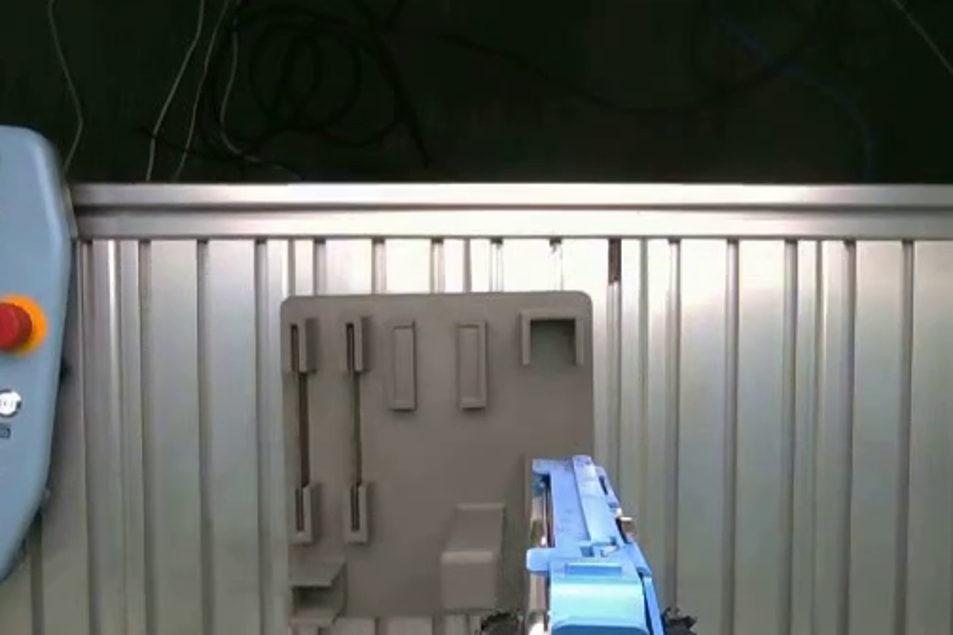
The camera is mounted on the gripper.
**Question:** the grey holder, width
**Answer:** 7.5 inches

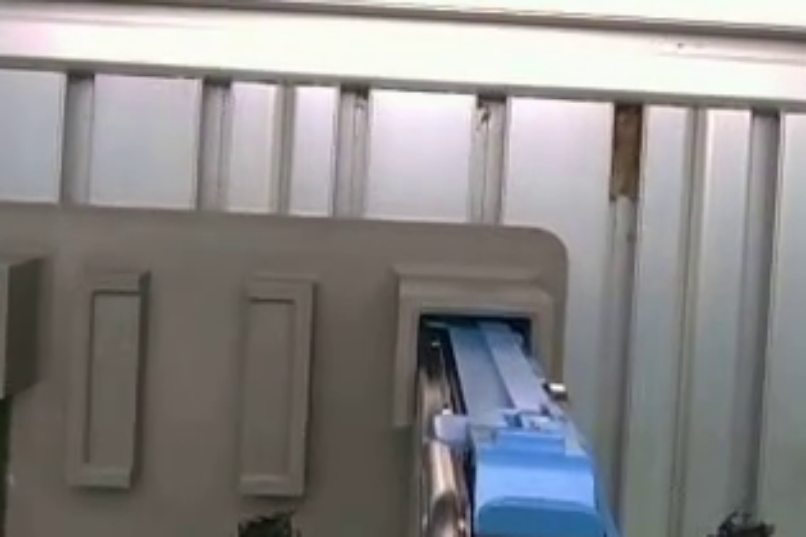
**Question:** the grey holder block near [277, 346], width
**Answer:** 0.8 inches

